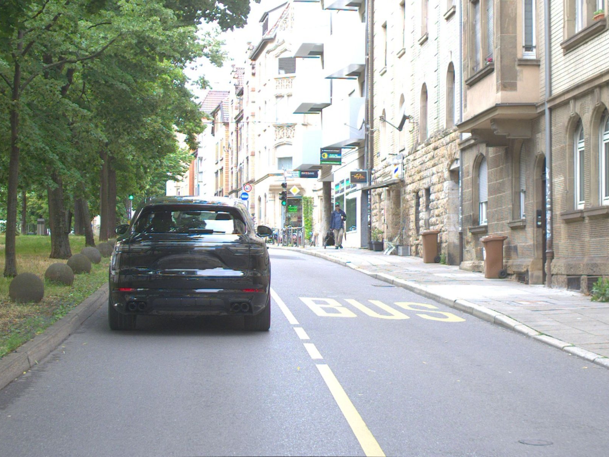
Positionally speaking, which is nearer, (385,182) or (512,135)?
(512,135)

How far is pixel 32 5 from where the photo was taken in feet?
52.9

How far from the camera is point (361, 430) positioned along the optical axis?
9119mm

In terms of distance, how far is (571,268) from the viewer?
2425 cm

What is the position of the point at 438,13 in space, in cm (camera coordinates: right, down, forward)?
(418, -665, 4076)

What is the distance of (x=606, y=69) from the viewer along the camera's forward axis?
22.3 metres

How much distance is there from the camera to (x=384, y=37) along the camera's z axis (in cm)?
5060

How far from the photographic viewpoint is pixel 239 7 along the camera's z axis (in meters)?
32.0

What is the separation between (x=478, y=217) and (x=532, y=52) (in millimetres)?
7647

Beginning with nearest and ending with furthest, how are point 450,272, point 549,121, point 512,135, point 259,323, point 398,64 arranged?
point 259,323 → point 549,121 → point 512,135 → point 450,272 → point 398,64

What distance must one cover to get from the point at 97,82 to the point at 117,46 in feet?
15.4

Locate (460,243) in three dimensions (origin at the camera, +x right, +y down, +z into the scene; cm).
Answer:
(432, 41, 3608)

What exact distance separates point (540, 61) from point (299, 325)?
10906mm

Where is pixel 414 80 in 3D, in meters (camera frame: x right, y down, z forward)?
(3.71, -4.93, 44.00)

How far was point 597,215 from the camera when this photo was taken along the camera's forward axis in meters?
22.8

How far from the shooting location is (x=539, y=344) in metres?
16.0

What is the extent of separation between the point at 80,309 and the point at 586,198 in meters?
10.8

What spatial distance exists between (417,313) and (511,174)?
32.0 ft

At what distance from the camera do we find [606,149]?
890 inches

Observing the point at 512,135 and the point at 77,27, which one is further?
the point at 512,135

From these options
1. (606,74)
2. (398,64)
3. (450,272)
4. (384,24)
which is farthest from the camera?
(384,24)

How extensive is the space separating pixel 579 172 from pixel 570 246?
1.43m

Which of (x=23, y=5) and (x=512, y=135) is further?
(x=512, y=135)
